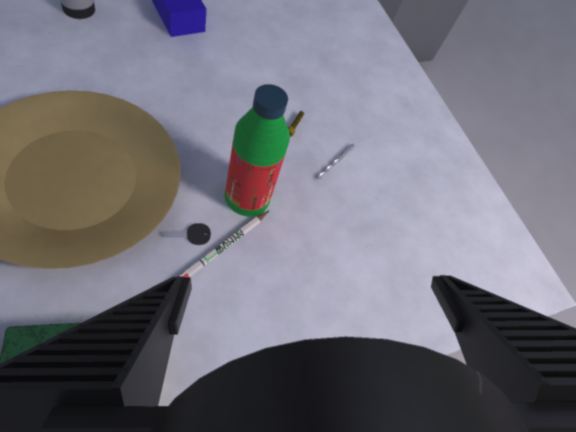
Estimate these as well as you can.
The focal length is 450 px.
closer to camera (the bottle located at (x=257, y=152) vs the block located at (x=182, y=16)) ... the bottle
closer to camera (the plate located at (x=81, y=178) vs the bolt located at (x=295, y=123)) ... the plate
closer to camera (point (x=534, y=129) vs the key located at (x=192, y=234)) ... the key located at (x=192, y=234)
closer to camera (point (x=280, y=213) vs point (x=444, y=74)) ... point (x=280, y=213)
closer to camera (point (x=526, y=96) vs the pencil located at (x=222, y=246)) ... the pencil located at (x=222, y=246)
closer to camera (point (x=153, y=97) vs point (x=247, y=257)) ... point (x=247, y=257)
depth to point (x=313, y=60) ... 67.6 cm
